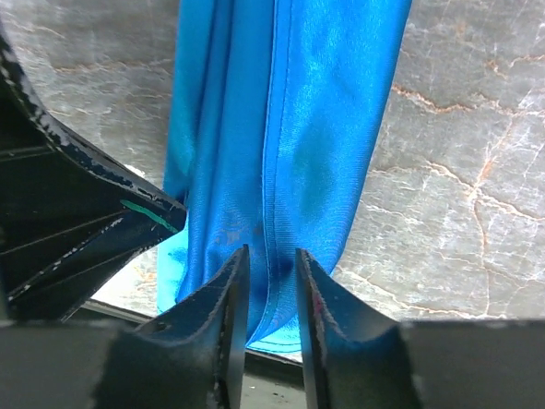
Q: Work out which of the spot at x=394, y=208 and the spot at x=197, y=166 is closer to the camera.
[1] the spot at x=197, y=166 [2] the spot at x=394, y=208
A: [1] the spot at x=197, y=166
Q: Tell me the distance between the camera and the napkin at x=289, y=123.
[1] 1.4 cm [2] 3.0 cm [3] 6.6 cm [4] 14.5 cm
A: [4] 14.5 cm
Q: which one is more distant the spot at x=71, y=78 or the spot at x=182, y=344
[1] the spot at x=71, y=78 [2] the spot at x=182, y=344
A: [1] the spot at x=71, y=78
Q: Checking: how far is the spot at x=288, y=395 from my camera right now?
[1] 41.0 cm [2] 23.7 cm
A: [2] 23.7 cm
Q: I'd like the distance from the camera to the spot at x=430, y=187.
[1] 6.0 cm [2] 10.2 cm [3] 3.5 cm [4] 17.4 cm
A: [4] 17.4 cm
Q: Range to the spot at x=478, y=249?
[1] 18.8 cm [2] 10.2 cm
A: [1] 18.8 cm
